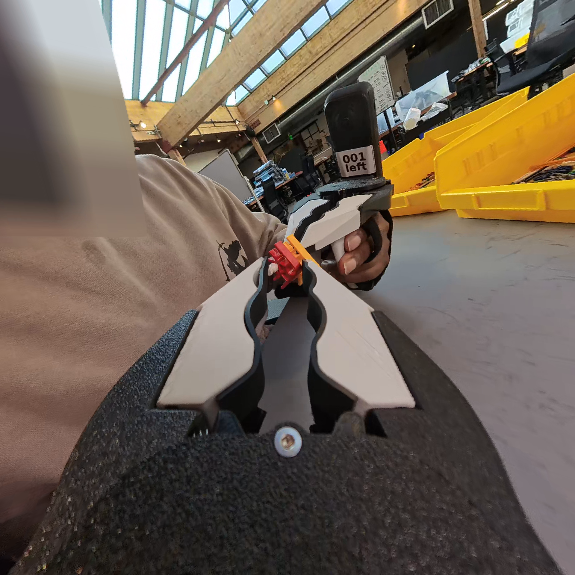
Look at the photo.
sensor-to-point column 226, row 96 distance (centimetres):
487
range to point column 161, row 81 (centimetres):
480
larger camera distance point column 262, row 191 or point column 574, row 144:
point column 262, row 191
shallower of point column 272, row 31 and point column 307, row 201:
point column 307, row 201
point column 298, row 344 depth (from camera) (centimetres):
32
